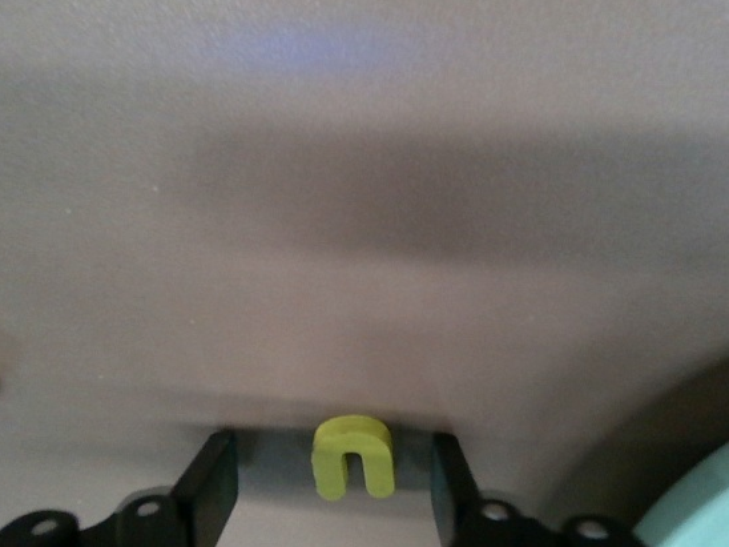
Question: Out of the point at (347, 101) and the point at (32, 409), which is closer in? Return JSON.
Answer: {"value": "point at (347, 101)"}

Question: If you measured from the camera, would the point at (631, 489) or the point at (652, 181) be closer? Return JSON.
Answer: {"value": "point at (652, 181)"}

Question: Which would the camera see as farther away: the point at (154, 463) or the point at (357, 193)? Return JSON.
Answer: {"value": "point at (154, 463)"}

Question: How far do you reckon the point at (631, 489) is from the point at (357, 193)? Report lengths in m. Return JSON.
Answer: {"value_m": 0.121}

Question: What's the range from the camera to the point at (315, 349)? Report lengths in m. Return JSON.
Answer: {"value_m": 0.142}

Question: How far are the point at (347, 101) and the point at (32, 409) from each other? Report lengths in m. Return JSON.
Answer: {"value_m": 0.129}

